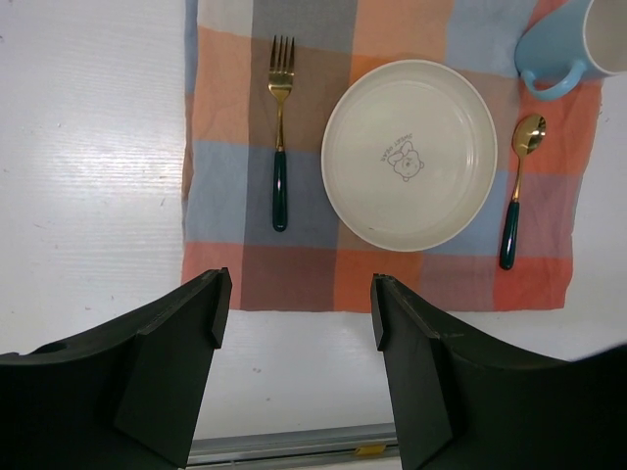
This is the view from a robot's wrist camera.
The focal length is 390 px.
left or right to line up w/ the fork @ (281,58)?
Left, as far as I can tell.
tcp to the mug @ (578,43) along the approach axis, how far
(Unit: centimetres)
Roughly 27.4 cm ahead of the tips.
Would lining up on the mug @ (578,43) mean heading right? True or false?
True.
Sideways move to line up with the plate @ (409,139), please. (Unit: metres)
Maybe 0.109 m right.
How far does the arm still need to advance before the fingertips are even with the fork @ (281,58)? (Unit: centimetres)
Close to 28.9 cm.
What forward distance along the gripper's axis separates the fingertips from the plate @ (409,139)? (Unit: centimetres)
Around 26.8 cm forward.
